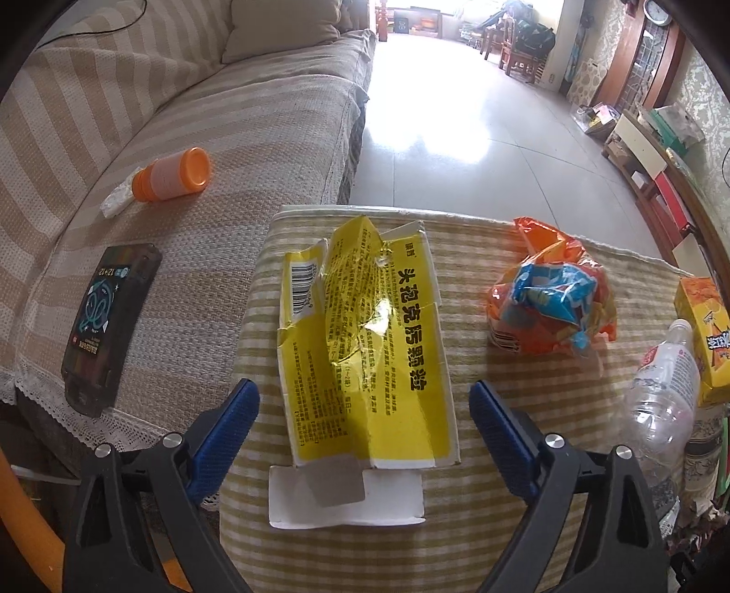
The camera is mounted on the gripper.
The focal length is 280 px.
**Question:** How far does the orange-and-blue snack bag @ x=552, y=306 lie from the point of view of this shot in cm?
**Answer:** 8.5cm.

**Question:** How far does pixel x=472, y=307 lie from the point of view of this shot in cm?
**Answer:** 15.9cm.

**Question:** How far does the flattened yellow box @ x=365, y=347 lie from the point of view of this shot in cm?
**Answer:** 10.4cm.

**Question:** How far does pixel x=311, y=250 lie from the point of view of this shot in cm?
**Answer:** 15.7cm.

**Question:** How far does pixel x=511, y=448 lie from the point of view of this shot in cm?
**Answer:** 7.2cm.

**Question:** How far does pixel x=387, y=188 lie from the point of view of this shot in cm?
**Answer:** 84.1cm.

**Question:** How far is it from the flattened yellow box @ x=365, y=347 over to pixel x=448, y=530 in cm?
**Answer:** 10.8cm or so.

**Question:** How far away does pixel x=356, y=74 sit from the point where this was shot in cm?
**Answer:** It's 60.7cm away.

